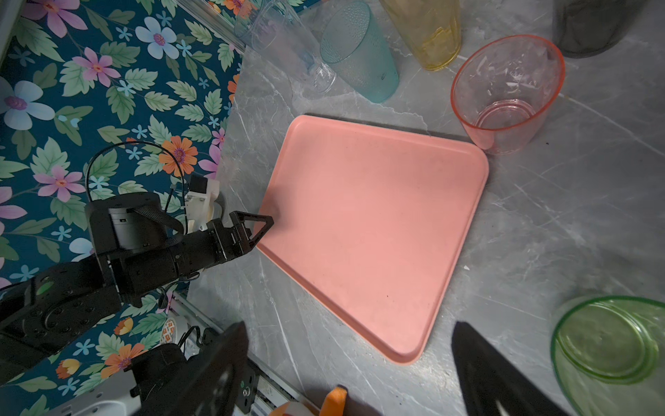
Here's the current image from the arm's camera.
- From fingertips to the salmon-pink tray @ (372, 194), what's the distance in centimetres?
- 27.3 centimeters
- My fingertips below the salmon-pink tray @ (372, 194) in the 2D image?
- yes
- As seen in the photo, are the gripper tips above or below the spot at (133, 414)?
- above
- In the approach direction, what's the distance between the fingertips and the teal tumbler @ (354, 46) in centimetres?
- 26.2 centimeters
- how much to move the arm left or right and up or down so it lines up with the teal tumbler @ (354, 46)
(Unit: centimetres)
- 1.1 centimeters right; 11.8 centimeters up
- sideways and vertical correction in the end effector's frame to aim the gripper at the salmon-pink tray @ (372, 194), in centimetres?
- 4.4 centimeters right; 6.1 centimeters down
